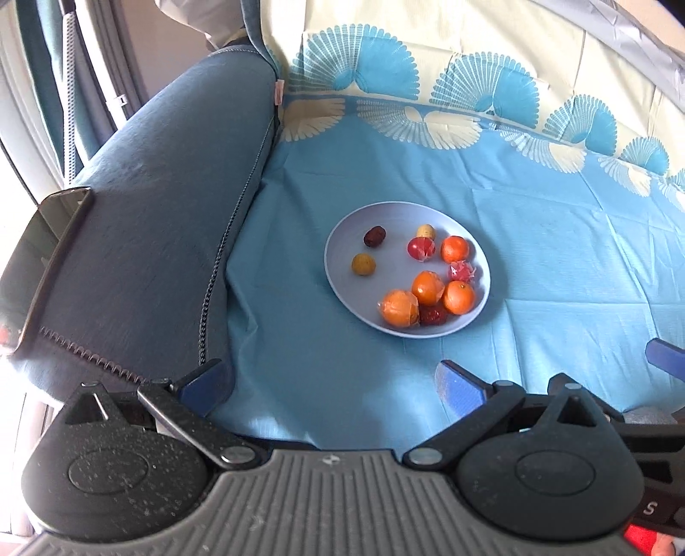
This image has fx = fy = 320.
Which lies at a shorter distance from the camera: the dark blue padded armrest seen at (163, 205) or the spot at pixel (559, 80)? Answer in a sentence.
Between the dark blue padded armrest seen at (163, 205) and the spot at pixel (559, 80), the one that comes first in depth is the dark blue padded armrest seen at (163, 205).

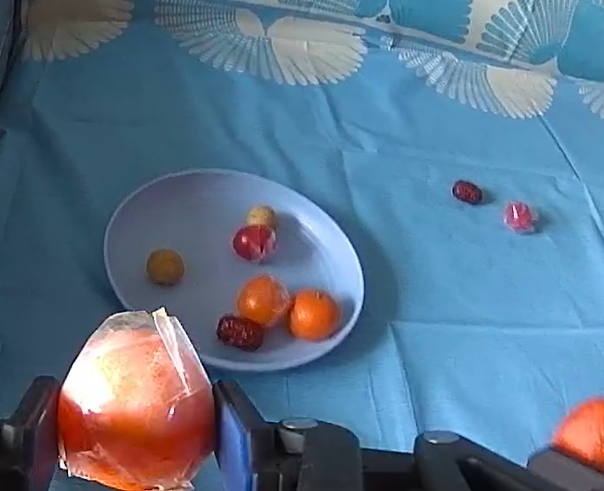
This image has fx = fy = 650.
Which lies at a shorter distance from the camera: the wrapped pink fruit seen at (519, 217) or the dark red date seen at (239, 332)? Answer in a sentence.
Between the wrapped pink fruit seen at (519, 217) and the dark red date seen at (239, 332), the one that comes first in depth is the dark red date.

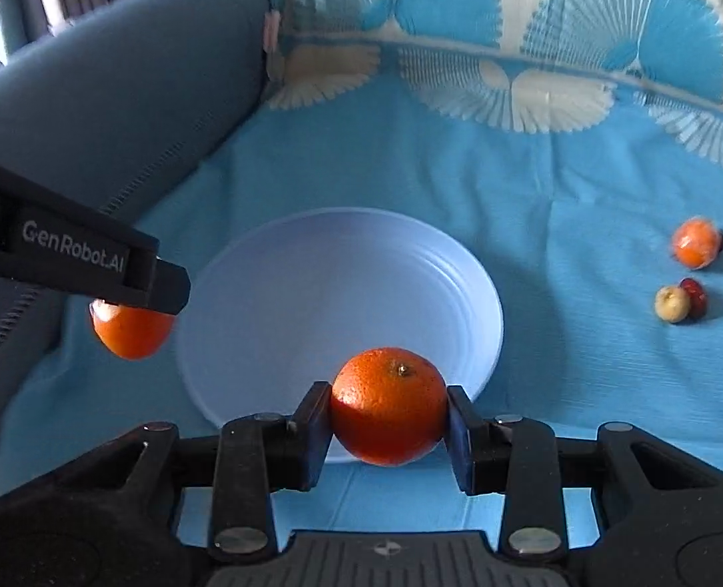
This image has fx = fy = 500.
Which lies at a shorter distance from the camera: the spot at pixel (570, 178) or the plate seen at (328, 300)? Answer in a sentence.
Between the spot at pixel (570, 178) and the plate seen at (328, 300), the one that comes first in depth is the plate seen at (328, 300).

